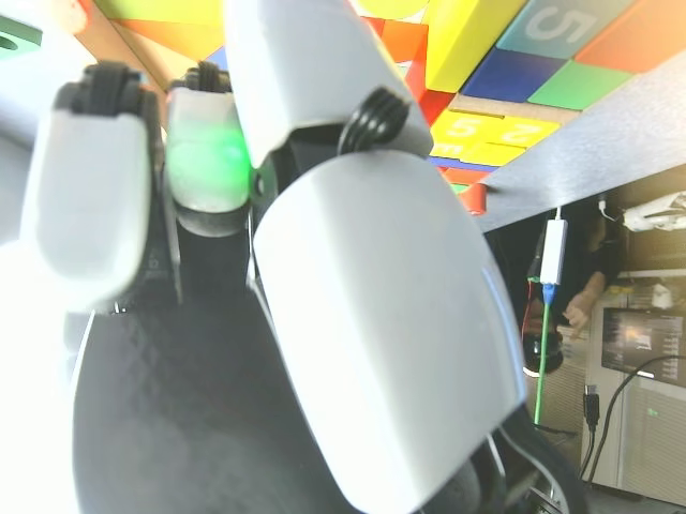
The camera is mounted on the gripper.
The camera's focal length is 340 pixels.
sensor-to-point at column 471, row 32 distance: 10.7 centimeters
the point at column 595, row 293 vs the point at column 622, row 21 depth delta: 100.5 centimeters
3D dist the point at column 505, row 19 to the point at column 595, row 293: 127.5 centimeters
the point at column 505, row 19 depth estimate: 10.0 centimeters
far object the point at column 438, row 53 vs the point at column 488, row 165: the point at column 488, row 165
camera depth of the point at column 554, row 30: 10.2 centimeters
